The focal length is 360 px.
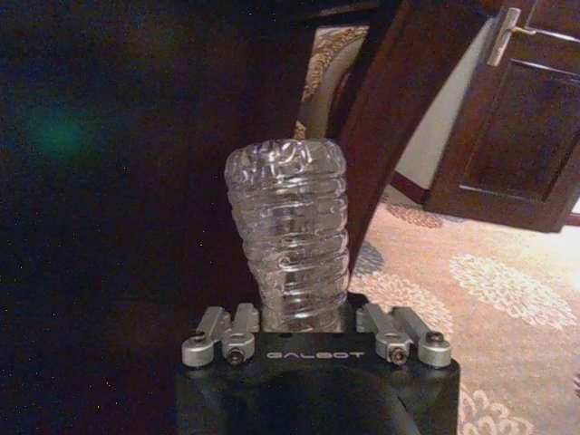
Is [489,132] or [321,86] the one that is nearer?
[321,86]

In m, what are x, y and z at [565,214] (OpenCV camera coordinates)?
(1.597, -0.031, 2.004)

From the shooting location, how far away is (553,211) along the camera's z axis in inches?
78.50

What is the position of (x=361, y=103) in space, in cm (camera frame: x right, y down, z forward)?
(5.9, -9.1, 27.8)

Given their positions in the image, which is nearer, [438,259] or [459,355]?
[459,355]

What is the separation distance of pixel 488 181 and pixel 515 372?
1.275 metres

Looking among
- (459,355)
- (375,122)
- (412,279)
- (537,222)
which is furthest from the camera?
(537,222)

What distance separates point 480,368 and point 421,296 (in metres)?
0.293

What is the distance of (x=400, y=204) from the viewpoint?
1992mm

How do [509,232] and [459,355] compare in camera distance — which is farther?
[509,232]

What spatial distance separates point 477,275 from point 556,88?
3.559 feet

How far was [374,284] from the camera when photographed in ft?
3.827

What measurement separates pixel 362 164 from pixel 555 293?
147.3cm

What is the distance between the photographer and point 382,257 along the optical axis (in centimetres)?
135.2

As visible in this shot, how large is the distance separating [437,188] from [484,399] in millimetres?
1311

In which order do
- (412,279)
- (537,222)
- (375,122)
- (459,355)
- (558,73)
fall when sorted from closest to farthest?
1. (375,122)
2. (459,355)
3. (412,279)
4. (558,73)
5. (537,222)

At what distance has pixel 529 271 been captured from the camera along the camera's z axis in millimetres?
1510

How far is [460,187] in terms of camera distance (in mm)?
1918

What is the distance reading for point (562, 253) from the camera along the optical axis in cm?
180.7

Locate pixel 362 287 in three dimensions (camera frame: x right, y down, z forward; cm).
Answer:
(24.3, 21.5, 112.2)

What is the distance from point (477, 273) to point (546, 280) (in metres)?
0.337

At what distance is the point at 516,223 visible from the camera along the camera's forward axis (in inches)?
79.44

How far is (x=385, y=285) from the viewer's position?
117.4 centimetres
